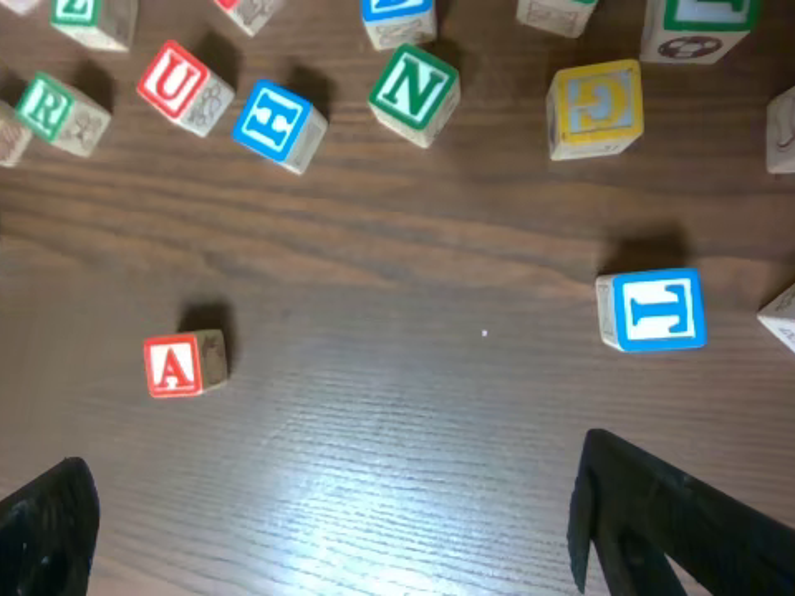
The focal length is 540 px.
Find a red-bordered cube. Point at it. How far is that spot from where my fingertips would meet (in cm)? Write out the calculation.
Where the fingertips would meet: pixel (319, 492), depth ≈ 9.5 cm
Red-bordered cube: pixel (173, 356), depth ≈ 26.1 cm
Ahead = object depth − fingertip depth = 26.1 − 9.5 = 16.6 cm
Right of the fingertips ≈ -7.1 cm
Down from the fingertips ≈ -0.5 cm
Total distance = √(ahead² + right² + down²) = √(16.6² + (-7.1)² + (-0.5)²) = 18.1 cm
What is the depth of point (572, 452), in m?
0.240
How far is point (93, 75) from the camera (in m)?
0.305
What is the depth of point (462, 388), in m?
0.253
